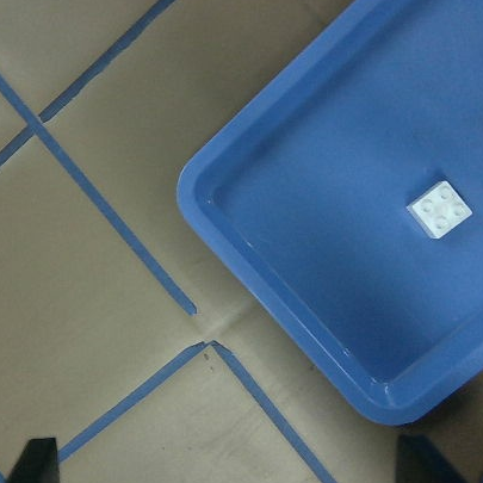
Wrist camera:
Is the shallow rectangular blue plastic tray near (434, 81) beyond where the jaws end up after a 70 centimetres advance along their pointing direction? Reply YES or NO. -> NO
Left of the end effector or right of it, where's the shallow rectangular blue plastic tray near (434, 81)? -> right
